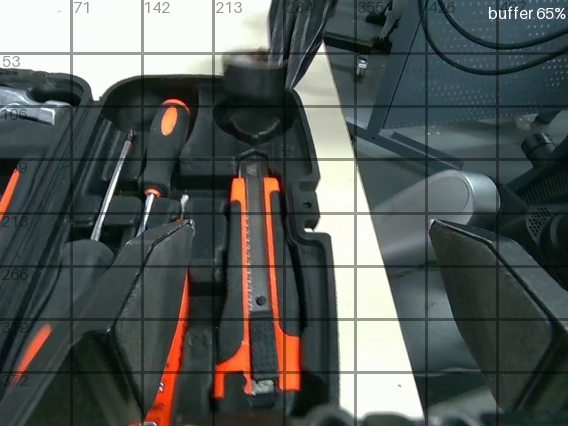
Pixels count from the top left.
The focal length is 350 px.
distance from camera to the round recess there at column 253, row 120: 9.7 inches
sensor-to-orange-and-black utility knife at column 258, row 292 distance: 6.7 inches
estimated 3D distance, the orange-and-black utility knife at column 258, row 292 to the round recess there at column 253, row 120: 5.1 inches
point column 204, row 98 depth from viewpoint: 9.8 inches
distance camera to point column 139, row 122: 9.9 inches
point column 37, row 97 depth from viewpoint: 9.8 inches
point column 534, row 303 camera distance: 2.4 inches
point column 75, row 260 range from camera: 6.4 inches
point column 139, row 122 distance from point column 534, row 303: 10.0 inches
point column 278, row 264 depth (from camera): 7.1 inches
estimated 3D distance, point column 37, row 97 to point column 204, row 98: 4.7 inches
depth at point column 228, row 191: 8.7 inches
